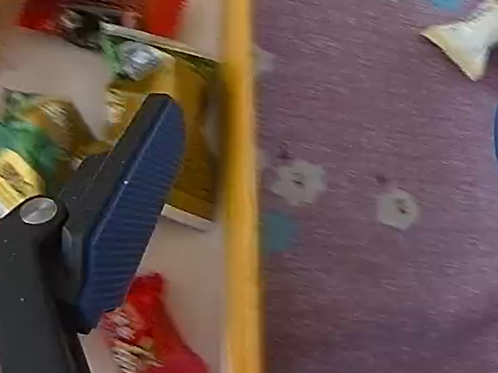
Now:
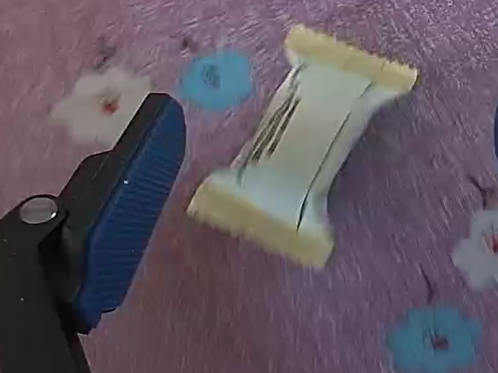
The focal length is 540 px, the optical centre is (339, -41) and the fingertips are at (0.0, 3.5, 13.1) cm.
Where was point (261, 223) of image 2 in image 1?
[462, 50]
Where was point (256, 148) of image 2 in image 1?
[465, 23]
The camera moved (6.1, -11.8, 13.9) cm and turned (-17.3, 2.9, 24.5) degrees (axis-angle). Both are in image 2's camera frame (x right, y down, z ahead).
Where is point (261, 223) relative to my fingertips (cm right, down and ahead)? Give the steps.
Same point in image 1: (462, 50)
Lens distortion: significant, but it mostly cancels in the depth
With the camera's turn undone = (462, 50) rotated by (17.3, -2.9, -24.5) degrees = (427, -163)
Disparity in y = -163 - 223 = -386 px
Pixels from centre = -163 - (-41) = -122 px
Depth = (focal length × move down - pixels from centre × move ahead) / disparity = (540 × (-11.8) - (-122) × 13.9) / (-386) = (-6372 - (-1695.8)) / (-386) = -4676.2 / (-386) = 12.1 cm
Right of the camera ≈ -1.9 cm
Down from the camera ≈ 6.5 cm
From the fingertips = (right, down, depth) - fingertips = (-1.9, 6.5, 12.1) - (0.0, 3.5, 13.1) = (-1.9, 3.0, -1.0) cm
Is that point where the fingertips would close? no
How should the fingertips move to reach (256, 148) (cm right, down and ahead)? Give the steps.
Same point in image 1: (465, 23)
Lens distortion: significant, but it mostly cancels in the depth
With the camera's turn undone = (465, 23) rotated by (17.3, -2.9, -24.5) degrees = (420, -190)
Disparity in y = -190 - 148 = -338 px
Pixels from centre = -190 - (-41) = -149 px
Depth = (focal length × move down - pixels from centre × move ahead) / disparity = (540 × (-11.8) - (-149) × 13.9) / (-338) = (-6372 - (-2071.1)) / (-338) = -4300.9 / (-338) = 12.7 cm
Right of the camera ≈ -2.1 cm
Down from the camera ≈ 4.7 cm
From the fingertips = (right, down, depth) - fingertips = (-2.1, 4.7, 12.7) - (0.0, 3.5, 13.1) = (-2.1, 1.2, -0.4) cm
Is that point where the fingertips would close? maybe
